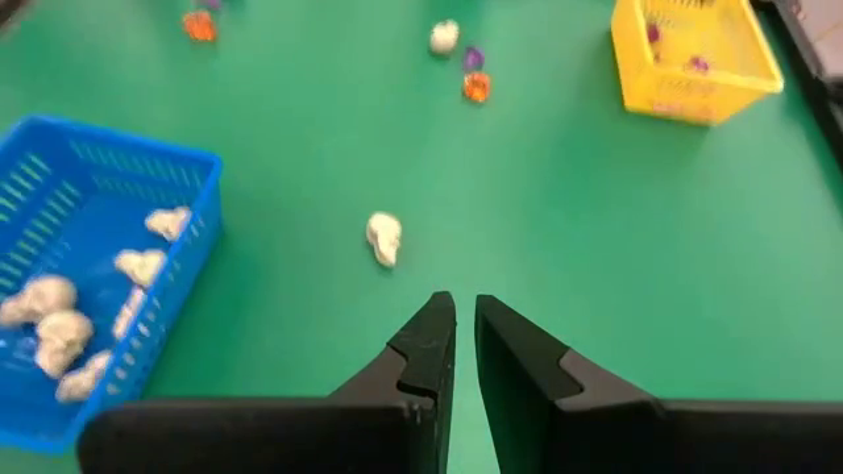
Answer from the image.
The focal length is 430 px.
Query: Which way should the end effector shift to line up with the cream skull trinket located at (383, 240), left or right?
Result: Left.
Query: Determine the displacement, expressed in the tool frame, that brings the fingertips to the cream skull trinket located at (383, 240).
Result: 1.5 inches left; 1.5 inches down; 6.1 inches forward.
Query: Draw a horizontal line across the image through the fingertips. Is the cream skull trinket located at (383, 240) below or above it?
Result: Above.
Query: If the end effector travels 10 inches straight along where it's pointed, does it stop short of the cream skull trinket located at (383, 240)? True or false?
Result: False.
